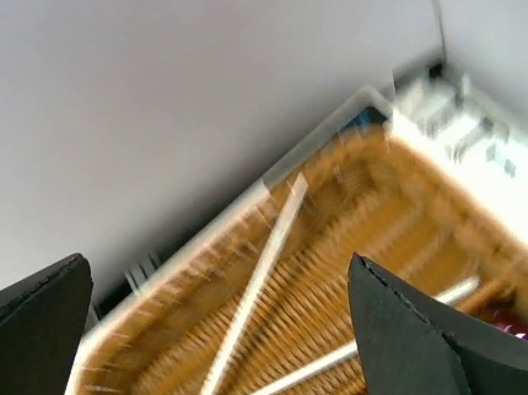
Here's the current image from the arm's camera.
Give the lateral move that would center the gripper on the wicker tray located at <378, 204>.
10.4 centimetres right

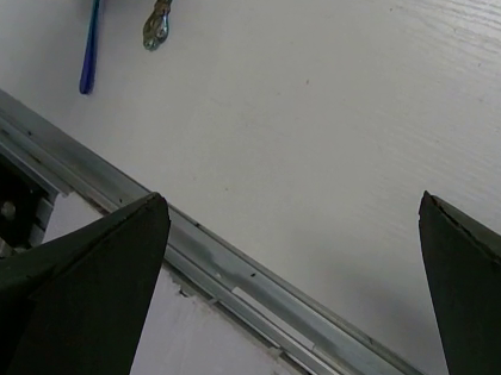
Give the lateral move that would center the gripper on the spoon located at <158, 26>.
12.1 centimetres left

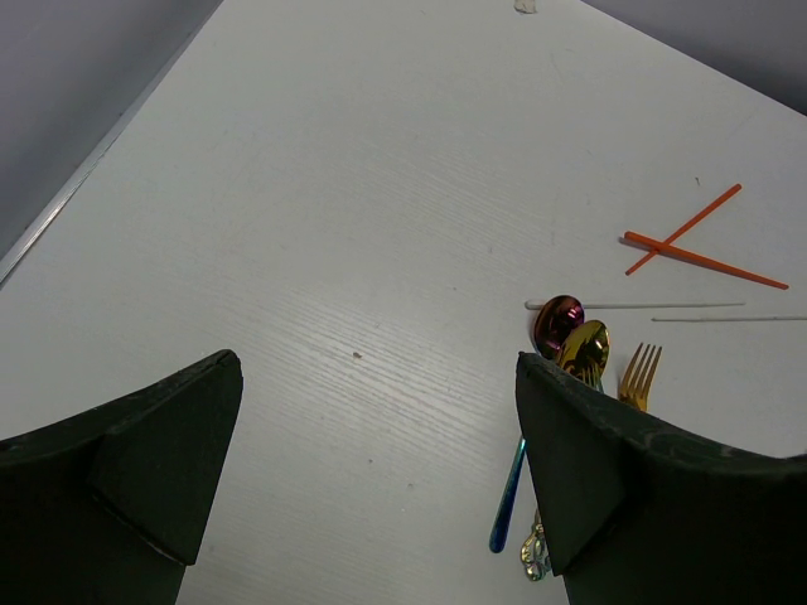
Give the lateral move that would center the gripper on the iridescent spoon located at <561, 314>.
14.1 centimetres right

